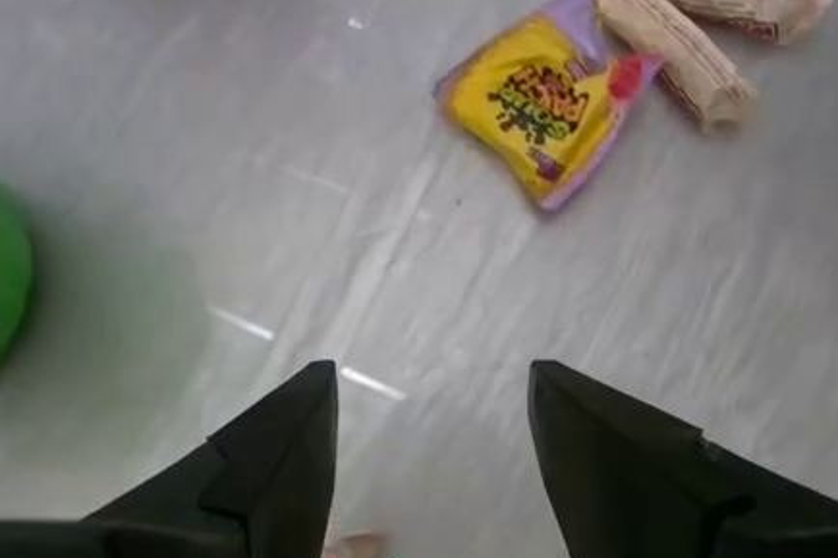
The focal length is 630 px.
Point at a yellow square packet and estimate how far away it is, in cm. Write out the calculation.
Position in the image: (539, 93)
Endpoints: (502, 33), (610, 143)
Apparent size = sqrt((610 - 502)^2 + (143 - 33)^2) = 154 px
Physical size: about 6.6 cm
Distance = focal length * physical size / apparent size = 630 * 6.6 / 154 = 27.0 cm
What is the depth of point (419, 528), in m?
0.24
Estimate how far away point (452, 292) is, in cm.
26.1
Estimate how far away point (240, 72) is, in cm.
29.0
